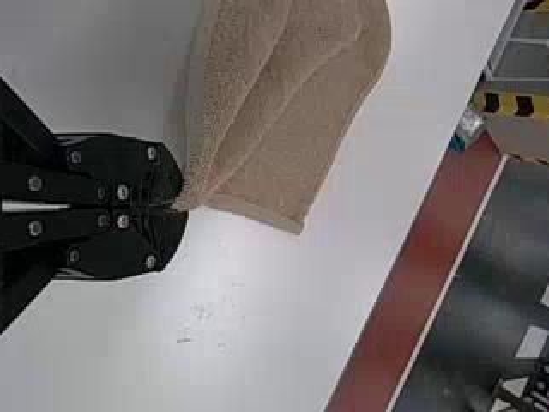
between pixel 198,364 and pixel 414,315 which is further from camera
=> pixel 414,315
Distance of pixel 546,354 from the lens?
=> 690.6 cm
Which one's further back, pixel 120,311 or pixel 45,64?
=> pixel 120,311
